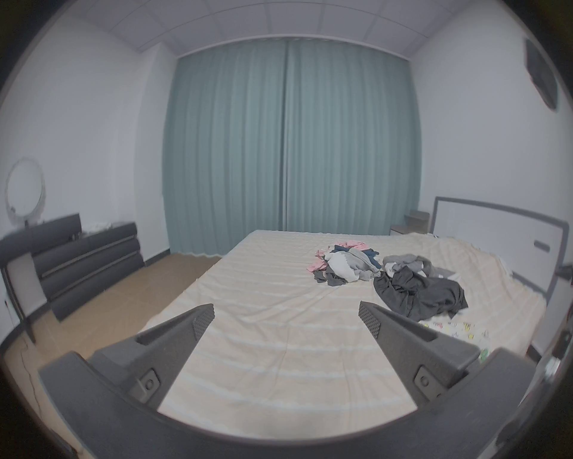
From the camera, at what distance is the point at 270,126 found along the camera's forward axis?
1.499m

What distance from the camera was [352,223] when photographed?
67.66 inches

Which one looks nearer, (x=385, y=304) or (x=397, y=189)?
(x=385, y=304)

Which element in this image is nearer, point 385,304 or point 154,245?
point 385,304

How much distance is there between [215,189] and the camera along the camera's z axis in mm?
1694

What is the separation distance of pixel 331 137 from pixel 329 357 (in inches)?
71.68

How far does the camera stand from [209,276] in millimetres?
675

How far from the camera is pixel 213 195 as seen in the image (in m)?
1.716

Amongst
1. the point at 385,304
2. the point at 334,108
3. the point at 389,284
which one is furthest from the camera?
the point at 334,108

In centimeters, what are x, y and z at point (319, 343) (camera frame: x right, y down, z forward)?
(8.6, 30.1, 34.9)

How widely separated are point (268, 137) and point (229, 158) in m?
0.501

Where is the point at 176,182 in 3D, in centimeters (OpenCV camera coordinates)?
(-139.4, -59.5, 165.3)

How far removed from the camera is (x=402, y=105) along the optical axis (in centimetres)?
132.6

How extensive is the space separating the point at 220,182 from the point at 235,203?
0.982 ft

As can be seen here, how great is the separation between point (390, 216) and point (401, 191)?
34.5 cm

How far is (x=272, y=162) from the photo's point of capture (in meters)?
1.595

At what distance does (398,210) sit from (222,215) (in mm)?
2205

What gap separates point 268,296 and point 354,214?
1.480m

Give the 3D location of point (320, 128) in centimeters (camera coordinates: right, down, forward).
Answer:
(36.7, -109.8, 148.2)

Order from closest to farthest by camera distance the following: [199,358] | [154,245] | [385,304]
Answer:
1. [199,358]
2. [385,304]
3. [154,245]

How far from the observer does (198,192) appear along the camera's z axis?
170.1 centimetres

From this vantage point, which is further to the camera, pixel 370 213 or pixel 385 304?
pixel 370 213

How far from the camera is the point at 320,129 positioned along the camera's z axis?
4.871 ft
